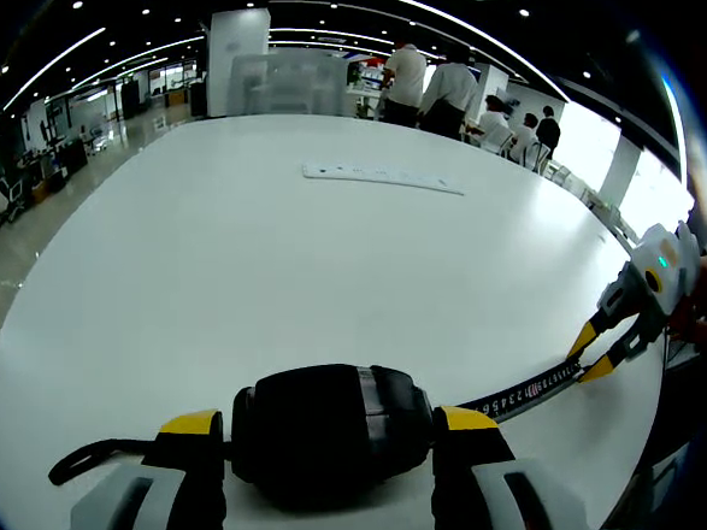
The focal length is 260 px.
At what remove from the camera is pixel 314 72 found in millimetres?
791

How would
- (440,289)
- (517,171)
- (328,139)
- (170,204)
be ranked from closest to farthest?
(440,289)
(170,204)
(328,139)
(517,171)

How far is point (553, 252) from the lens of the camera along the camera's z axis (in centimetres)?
37.0

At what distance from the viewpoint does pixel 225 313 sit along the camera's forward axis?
17.6cm

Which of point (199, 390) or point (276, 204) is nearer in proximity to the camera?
point (199, 390)

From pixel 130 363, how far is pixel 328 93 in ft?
3.45

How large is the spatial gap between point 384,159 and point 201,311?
43.7cm

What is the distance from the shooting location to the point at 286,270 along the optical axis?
219 millimetres

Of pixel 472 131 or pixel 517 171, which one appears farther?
pixel 472 131

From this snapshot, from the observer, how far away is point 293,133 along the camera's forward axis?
1.794 ft

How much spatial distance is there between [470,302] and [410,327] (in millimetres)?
78

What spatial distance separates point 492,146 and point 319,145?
326.5cm

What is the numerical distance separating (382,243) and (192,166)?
1.166 feet

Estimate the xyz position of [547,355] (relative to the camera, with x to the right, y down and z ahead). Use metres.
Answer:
(0.203, 0.088, 0.197)

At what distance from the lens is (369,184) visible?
1.236 feet

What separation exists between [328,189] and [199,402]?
0.30 meters

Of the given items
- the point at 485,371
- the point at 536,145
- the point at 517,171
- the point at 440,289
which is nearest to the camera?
the point at 485,371

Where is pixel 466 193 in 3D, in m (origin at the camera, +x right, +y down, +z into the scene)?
(0.217, -0.140, 0.445)

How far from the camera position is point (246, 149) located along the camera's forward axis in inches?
17.02

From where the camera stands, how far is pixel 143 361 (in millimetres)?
129

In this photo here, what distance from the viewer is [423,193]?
1.291ft

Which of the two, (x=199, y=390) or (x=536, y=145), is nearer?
(x=199, y=390)

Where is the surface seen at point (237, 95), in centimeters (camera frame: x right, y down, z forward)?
(-44.0, -68.5, 77.9)
